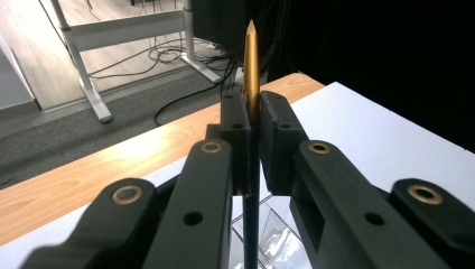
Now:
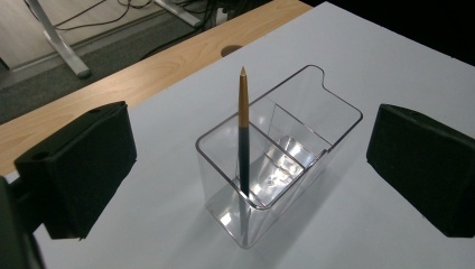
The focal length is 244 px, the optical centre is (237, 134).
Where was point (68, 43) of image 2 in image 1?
[98, 89]
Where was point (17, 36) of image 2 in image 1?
[56, 81]
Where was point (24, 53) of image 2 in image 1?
[58, 96]
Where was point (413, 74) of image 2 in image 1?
[424, 165]
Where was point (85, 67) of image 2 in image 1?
[108, 113]
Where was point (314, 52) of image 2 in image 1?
[321, 133]
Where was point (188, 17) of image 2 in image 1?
[210, 74]
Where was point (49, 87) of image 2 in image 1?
[72, 129]
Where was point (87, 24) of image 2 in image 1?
[118, 74]
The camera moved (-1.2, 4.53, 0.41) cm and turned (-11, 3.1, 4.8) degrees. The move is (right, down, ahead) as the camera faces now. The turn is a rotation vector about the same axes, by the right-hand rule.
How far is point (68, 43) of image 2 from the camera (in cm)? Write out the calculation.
Match in image 1: (98, 89)
Lens distortion: small
Corrected for the turn = (98, 89) rotated by (11, -3.1, -4.8) degrees = (66, 49)
Shift in y = 49 - 43 = 6 px, too small to triangulate
Estimated depth ≈ 141.0 cm
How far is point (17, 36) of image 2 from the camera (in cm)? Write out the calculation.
Match in image 1: (56, 81)
Lens distortion: small
Corrected for the turn = (56, 81) rotated by (11, -3.1, -4.8) degrees = (17, 44)
Shift in y = 44 - 36 = 8 px, too small to triangulate
Estimated depth ≈ 143.9 cm
